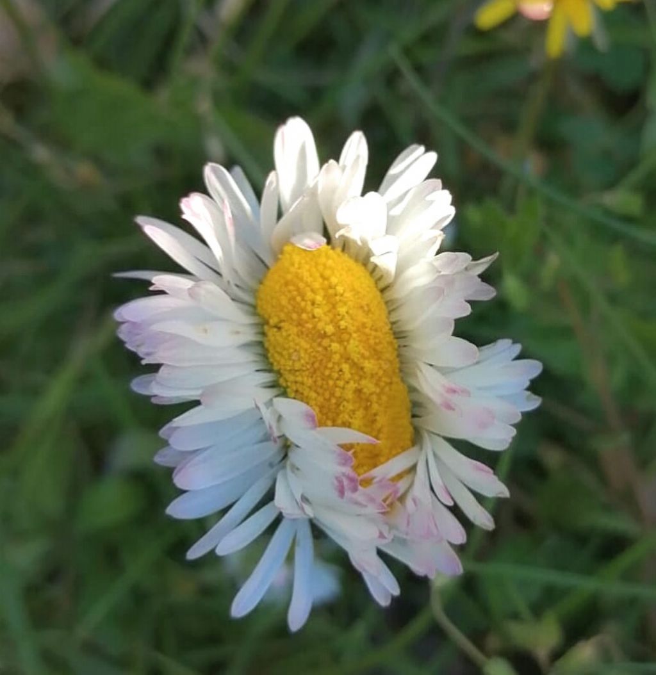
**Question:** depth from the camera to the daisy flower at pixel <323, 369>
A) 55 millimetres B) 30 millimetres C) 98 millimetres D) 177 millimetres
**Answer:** C) 98 millimetres

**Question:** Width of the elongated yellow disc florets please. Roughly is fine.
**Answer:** 8 millimetres.

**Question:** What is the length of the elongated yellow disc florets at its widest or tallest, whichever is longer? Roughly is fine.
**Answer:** 15 millimetres.

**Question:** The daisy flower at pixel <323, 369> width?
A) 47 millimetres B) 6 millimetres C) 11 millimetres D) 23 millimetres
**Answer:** D) 23 millimetres

